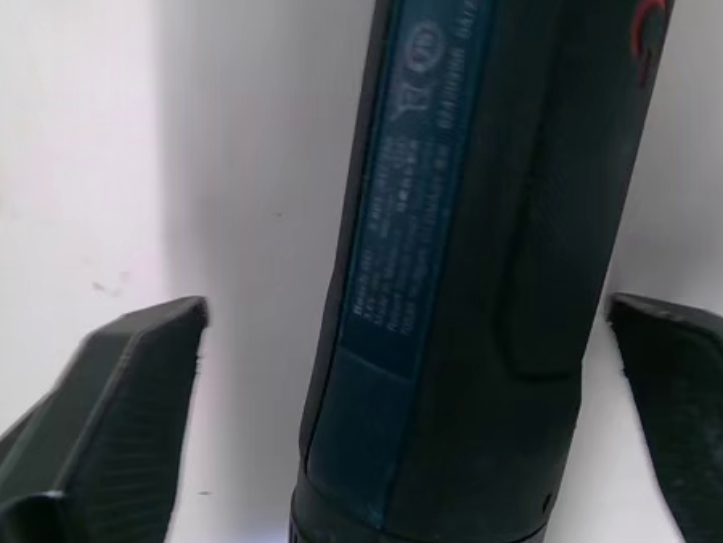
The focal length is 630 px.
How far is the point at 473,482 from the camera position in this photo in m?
0.080

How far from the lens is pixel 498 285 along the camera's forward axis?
72 millimetres

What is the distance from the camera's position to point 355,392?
0.265 feet

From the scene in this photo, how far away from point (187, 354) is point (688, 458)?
7.0 centimetres

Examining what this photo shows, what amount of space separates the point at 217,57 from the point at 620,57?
0.237 feet

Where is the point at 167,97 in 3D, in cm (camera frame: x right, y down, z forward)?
(-3.7, -3.3, 12.0)

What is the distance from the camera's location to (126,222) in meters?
0.129

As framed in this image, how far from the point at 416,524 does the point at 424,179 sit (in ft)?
0.146

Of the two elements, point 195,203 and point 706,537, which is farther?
point 195,203

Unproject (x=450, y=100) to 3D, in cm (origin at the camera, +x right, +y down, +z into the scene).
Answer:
(1.0, -1.9, 6.9)

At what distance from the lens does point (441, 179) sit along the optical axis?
7.0 centimetres

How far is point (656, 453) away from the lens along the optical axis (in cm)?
8.7

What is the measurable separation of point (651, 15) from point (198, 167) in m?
0.082

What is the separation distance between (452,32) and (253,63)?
0.178ft

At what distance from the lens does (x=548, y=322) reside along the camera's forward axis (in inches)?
3.01

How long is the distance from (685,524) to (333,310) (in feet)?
0.173

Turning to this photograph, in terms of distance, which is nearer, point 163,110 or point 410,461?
point 410,461

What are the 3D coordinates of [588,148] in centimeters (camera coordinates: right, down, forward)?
(2.6, -1.4, 7.2)

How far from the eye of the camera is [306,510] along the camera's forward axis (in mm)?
90

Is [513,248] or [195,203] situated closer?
[513,248]

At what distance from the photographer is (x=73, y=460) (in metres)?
0.061
